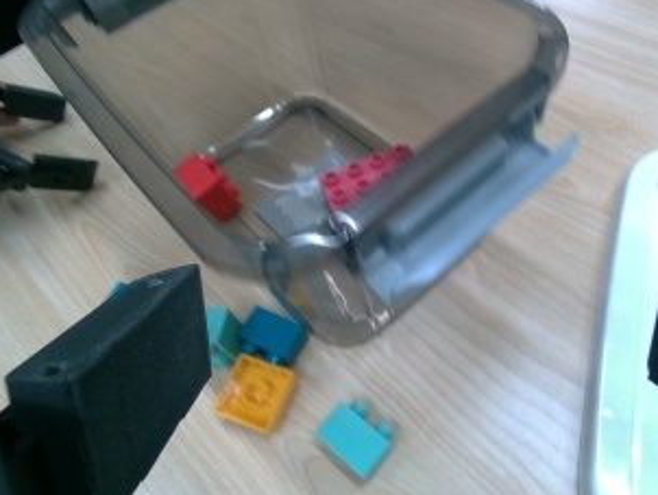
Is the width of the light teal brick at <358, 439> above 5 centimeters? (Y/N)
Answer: N.
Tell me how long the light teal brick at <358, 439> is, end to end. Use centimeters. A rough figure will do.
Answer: Somewhere around 3 centimeters.
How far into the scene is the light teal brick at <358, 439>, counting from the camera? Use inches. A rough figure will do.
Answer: It's about 9 inches away.
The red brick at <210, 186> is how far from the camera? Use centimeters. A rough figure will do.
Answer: It's roughly 29 centimeters from the lens.
